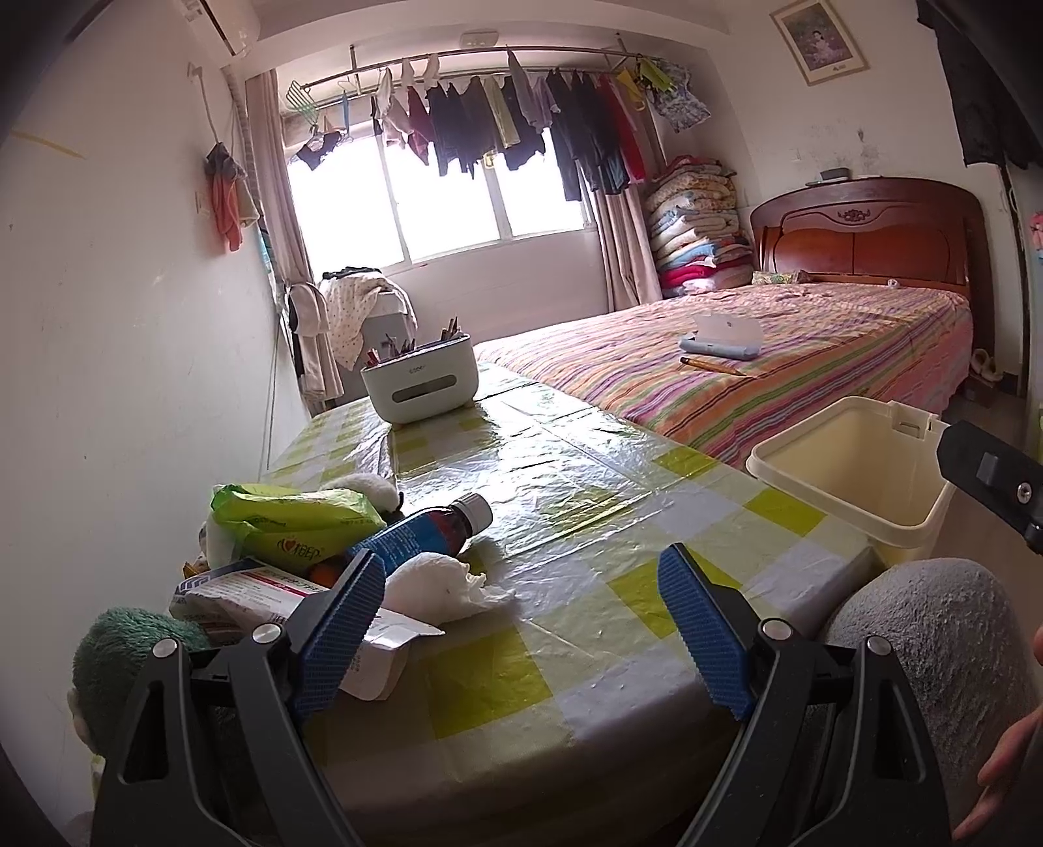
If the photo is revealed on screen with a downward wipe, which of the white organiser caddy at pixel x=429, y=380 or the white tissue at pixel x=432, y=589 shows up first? the white organiser caddy
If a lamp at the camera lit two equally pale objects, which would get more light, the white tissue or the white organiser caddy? the white tissue
